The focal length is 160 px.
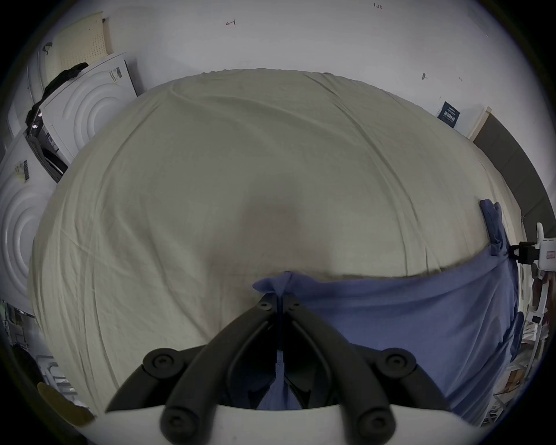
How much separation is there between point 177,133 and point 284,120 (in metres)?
0.169

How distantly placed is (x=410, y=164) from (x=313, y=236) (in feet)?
0.681

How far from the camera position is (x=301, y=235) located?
0.133 m

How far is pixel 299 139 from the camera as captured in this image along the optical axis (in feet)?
0.627

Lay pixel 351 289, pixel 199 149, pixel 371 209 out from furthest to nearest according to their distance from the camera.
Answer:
1. pixel 199 149
2. pixel 371 209
3. pixel 351 289

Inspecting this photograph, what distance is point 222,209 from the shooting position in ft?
0.466

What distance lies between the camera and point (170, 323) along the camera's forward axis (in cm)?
9.6

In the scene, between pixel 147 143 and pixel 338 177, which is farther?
pixel 147 143

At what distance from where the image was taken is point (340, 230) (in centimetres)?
13.6

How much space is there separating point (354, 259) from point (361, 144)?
16.8 cm

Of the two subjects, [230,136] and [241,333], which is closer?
[241,333]

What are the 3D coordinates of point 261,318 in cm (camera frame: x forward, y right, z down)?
(7.7, -0.9, 5.0)

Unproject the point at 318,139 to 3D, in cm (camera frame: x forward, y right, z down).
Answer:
(19.3, 5.2, -10.9)

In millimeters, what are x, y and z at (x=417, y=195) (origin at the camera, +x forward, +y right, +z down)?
(159, 177, -35)

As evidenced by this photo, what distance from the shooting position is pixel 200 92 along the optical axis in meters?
0.307

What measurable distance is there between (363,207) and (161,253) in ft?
0.638

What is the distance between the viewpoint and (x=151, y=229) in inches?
5.18

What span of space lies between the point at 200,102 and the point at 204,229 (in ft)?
1.023

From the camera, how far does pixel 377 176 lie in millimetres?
168

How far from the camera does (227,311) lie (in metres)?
0.106

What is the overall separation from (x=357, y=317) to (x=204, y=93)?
51.8 cm

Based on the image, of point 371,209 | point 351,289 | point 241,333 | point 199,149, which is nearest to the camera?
point 241,333

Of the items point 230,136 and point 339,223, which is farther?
point 230,136
